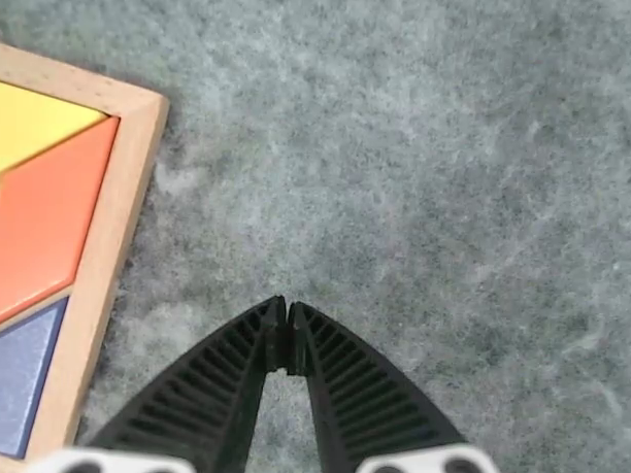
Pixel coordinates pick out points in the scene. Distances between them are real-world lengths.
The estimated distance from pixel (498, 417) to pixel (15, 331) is 150 mm.
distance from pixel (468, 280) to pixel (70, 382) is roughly 125 mm
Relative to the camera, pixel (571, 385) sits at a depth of 154 mm.
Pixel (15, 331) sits 132 mm from the camera.
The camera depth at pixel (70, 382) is 135 mm.
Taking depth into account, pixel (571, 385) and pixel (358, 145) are 107 mm apart.
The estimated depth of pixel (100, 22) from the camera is 141 mm.
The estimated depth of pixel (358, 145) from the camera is 148 mm.
